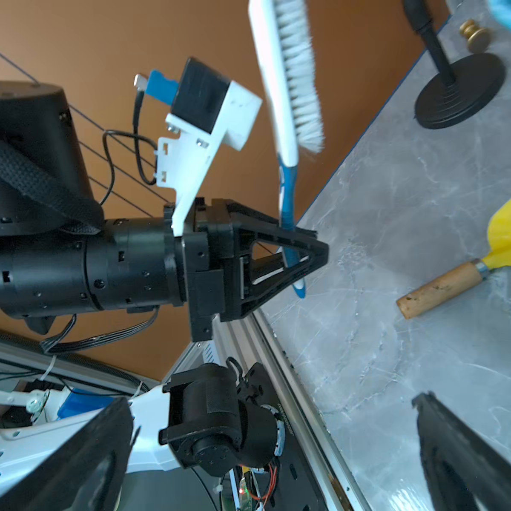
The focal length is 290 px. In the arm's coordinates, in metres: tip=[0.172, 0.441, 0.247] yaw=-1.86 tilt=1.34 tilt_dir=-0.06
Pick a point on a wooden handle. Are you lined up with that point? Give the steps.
Wooden handle: pixel (463, 277)
Going straight down, the gripper lands at: (491, 493)
Error right in the picture ≈ 0.052 m (measured in the arm's xy plane; from this camera angle, the point appears left of the landing spot)
Error up in the picture ≈ 0.147 m
Picture right, in the arm's axes = (cos(yaw), sin(yaw)) = (cos(-1.86), sin(-1.86)) = (-0.285, -0.958)
Picture up, in the arm's axes = (-sin(yaw), cos(yaw)) = (0.958, -0.285)
Move = error right · picture right + error up · picture up = 0.052 · (-0.285, -0.958) + 0.147 · (0.958, -0.285) = (0.126, -0.092) m
New position = tip + move = (0.172, 0.441) + (0.126, -0.092) = (0.298, 0.349) m
Length of the move = √(0.126² + (-0.092)²) = 0.156 m
Lined up (within 0.02 m)? 0.156 ≥ 0.02, so no
